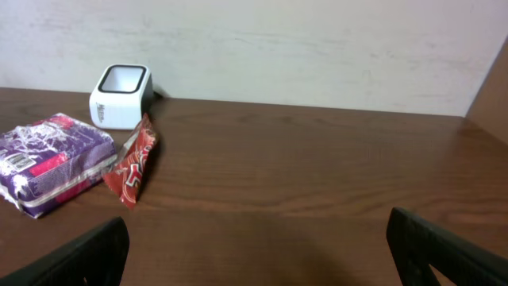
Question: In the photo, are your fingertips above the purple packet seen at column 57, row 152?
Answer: no

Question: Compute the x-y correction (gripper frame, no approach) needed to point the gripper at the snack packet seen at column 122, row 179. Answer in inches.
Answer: left 6.3 inches, down 4.0 inches

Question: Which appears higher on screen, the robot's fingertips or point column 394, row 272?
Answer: the robot's fingertips

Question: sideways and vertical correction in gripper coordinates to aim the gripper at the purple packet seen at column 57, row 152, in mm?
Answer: left 232 millimetres, down 66 millimetres

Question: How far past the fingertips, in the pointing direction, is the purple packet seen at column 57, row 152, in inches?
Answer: 7.8 inches

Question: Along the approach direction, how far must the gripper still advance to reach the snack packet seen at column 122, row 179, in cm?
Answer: 19.6 centimetres

